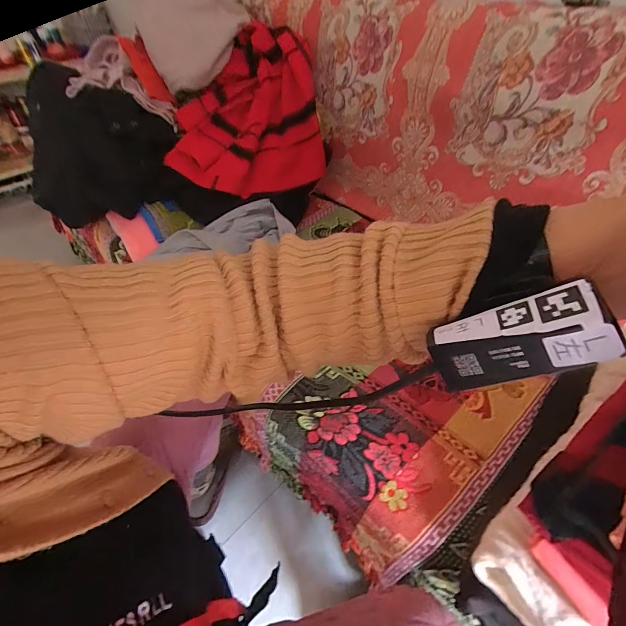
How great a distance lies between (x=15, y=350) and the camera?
143 millimetres

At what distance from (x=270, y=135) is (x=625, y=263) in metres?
0.779

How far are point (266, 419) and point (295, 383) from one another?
8.4cm

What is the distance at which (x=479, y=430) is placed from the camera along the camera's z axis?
0.531 metres

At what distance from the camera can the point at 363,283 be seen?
186 millimetres

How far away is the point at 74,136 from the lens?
2.590ft

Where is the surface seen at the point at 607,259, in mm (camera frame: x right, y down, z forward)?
(129, -23, 149)

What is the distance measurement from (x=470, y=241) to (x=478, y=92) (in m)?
0.611

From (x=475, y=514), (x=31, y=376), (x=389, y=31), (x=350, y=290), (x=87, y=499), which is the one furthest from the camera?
(x=389, y=31)

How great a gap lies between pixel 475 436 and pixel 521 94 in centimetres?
56.5

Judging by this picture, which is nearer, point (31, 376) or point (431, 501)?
point (31, 376)

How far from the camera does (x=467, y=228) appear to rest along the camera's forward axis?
0.547 ft

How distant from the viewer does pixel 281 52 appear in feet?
2.446

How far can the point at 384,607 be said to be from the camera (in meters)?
0.354

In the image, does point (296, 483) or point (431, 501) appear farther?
point (296, 483)

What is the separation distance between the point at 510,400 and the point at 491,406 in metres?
0.034

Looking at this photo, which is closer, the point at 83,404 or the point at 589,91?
the point at 83,404

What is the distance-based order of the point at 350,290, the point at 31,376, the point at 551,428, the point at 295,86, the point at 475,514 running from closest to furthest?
the point at 31,376, the point at 350,290, the point at 475,514, the point at 551,428, the point at 295,86

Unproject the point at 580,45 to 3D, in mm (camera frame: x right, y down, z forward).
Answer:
(403, -403, 511)

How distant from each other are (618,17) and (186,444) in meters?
0.896

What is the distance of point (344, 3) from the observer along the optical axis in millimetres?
730

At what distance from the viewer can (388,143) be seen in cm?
79.1

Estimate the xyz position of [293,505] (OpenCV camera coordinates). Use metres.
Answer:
(-0.048, 0.467, 0.825)
